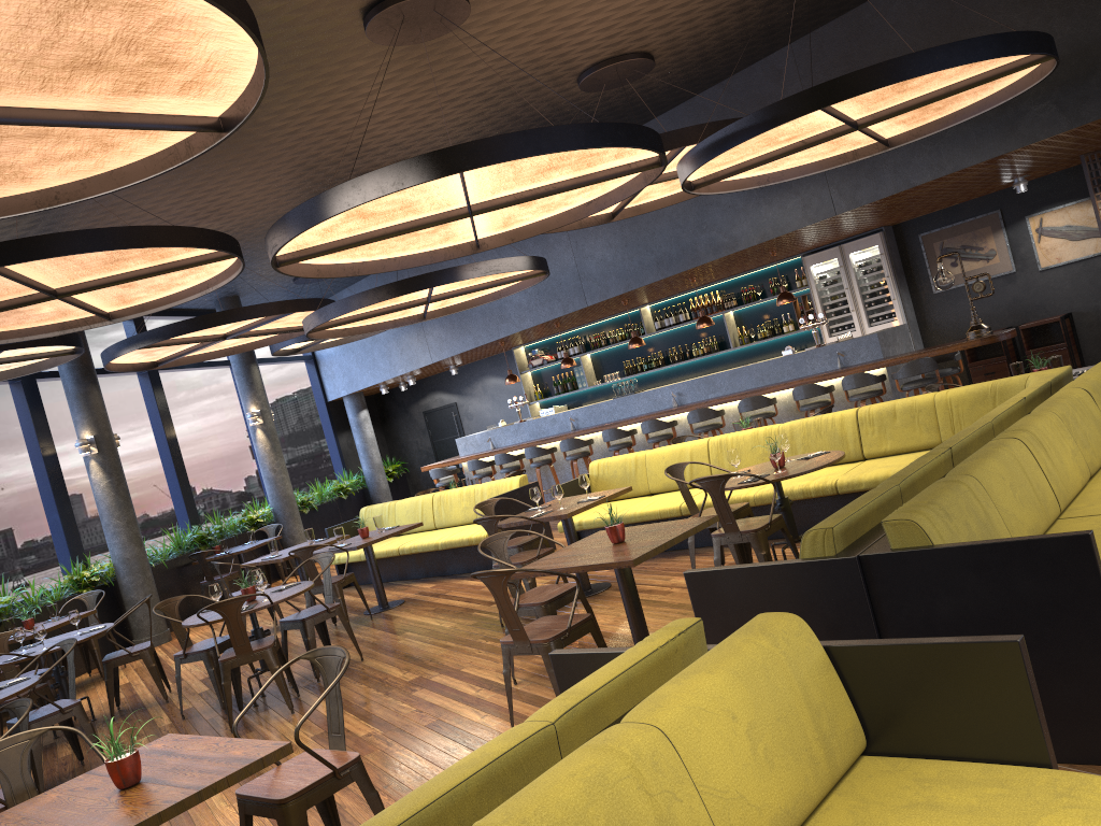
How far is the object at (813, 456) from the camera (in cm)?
697.6
